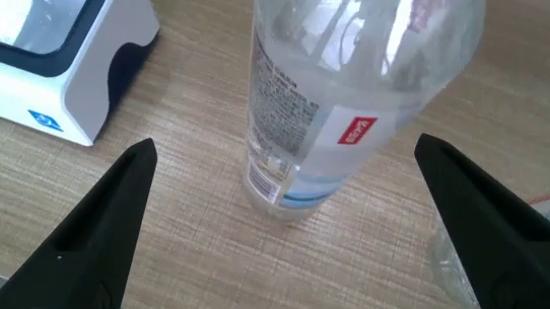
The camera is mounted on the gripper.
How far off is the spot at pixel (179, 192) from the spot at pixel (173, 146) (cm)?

3.5 cm

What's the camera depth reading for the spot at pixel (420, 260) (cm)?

22.2 cm

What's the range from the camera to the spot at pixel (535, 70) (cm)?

28.5 cm

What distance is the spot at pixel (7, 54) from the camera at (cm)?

17.0 cm

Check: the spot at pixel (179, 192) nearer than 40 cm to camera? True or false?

true

